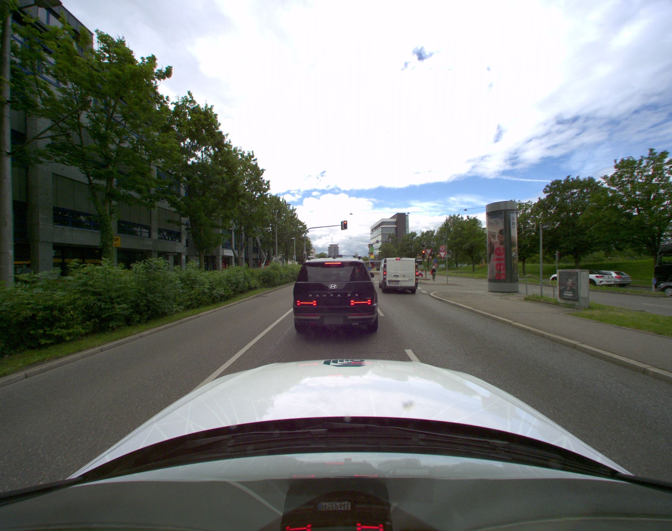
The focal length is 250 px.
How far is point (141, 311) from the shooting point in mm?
7092

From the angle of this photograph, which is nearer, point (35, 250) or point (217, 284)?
point (217, 284)

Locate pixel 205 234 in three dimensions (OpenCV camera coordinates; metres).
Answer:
(-11.22, -2.39, 20.87)

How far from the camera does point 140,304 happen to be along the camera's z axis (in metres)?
6.99

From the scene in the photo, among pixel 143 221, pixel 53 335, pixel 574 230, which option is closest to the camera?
pixel 53 335

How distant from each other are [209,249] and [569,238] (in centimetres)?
4043

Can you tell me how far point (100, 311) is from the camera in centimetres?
581

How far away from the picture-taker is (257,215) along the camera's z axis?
26458 millimetres

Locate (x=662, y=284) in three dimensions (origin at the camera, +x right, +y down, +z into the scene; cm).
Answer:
(2174, 135, 1701)

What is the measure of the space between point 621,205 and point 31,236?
4336 centimetres

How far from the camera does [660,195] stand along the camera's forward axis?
20.2 meters

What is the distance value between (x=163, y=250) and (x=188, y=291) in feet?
51.8

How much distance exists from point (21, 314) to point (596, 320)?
1196cm

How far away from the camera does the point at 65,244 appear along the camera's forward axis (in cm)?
1411

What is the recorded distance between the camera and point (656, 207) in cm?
2014

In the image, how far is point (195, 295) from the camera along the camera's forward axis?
9387 mm

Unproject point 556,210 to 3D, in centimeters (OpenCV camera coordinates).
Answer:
(3141, -776, 3663)

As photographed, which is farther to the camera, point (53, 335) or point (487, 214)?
point (487, 214)

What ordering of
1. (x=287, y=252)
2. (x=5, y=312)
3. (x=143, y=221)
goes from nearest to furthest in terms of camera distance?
(x=5, y=312)
(x=143, y=221)
(x=287, y=252)

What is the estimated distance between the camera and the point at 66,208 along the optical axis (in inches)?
554

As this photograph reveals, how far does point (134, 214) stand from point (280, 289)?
1244cm

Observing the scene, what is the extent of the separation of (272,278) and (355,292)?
1417 cm

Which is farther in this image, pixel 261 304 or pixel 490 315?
pixel 261 304
